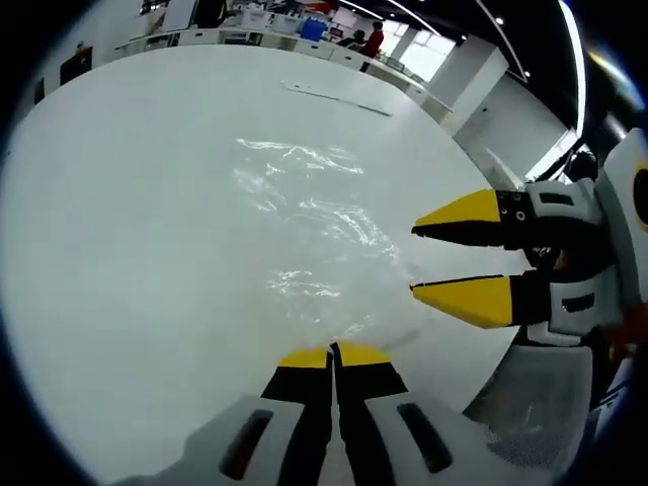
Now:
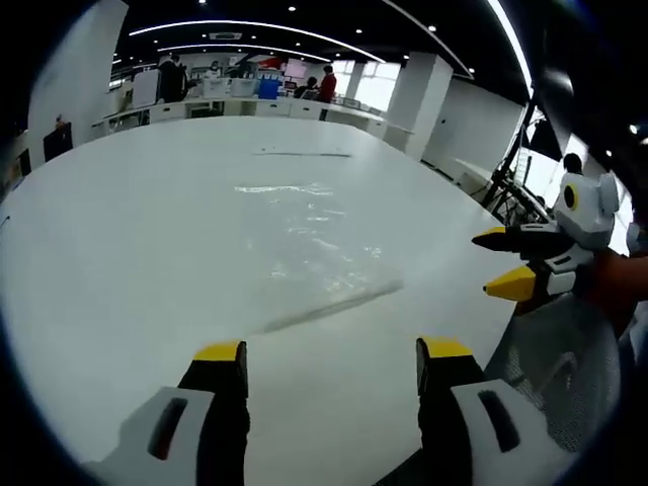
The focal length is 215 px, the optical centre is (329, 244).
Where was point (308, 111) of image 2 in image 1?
[349, 60]
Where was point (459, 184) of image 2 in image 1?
[485, 177]
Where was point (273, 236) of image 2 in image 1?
[287, 189]
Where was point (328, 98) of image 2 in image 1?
[372, 53]
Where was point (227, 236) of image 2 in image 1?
[231, 179]
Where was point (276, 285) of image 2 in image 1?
[279, 253]
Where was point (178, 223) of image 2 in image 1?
[177, 156]
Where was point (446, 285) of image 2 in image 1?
hidden
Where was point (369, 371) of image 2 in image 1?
hidden
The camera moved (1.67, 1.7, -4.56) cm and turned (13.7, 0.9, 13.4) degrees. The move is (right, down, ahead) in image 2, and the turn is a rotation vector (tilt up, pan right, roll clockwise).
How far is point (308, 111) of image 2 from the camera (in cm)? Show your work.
Match in image 1: (349, 60)
Lens distortion: too large to triangulate
Depth by eye ~ 208.9 cm
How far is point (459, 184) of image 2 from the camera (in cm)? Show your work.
Match in image 1: (485, 177)
Lens distortion: too large to triangulate
Depth by eye ~ 186.2 cm
